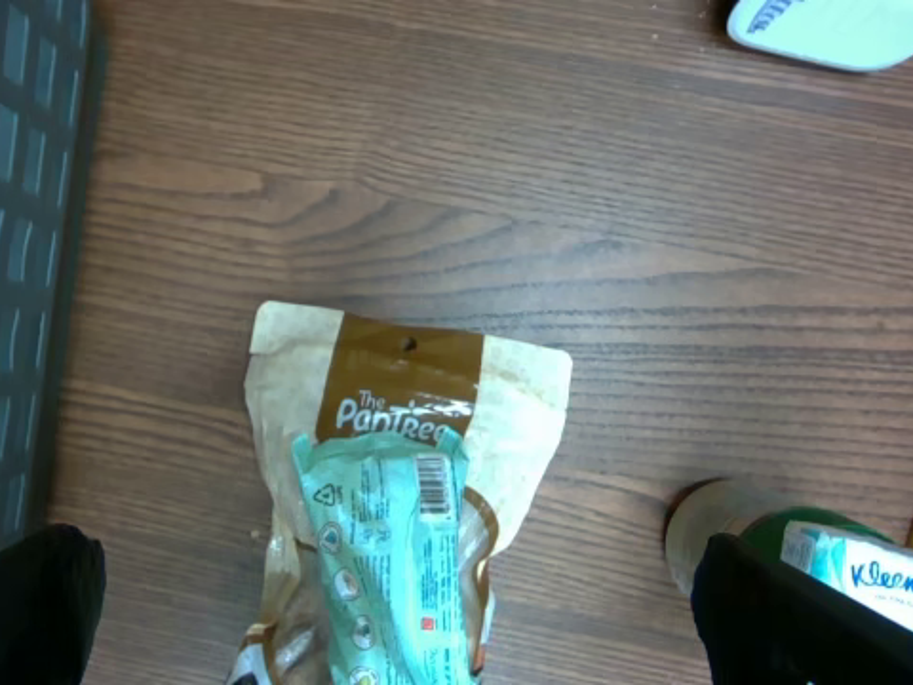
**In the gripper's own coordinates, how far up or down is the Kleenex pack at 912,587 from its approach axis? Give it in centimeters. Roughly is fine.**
Down: 9 cm.

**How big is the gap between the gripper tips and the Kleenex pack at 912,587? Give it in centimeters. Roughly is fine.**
21 cm.

